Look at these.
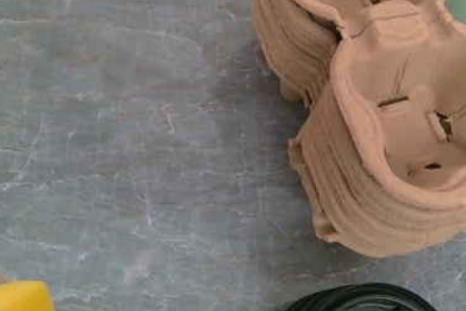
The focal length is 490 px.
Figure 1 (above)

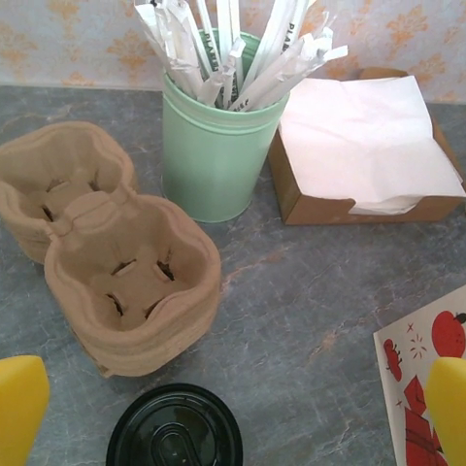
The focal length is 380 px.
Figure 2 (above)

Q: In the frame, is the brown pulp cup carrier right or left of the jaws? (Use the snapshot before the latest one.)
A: right
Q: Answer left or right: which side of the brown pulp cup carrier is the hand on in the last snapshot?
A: right
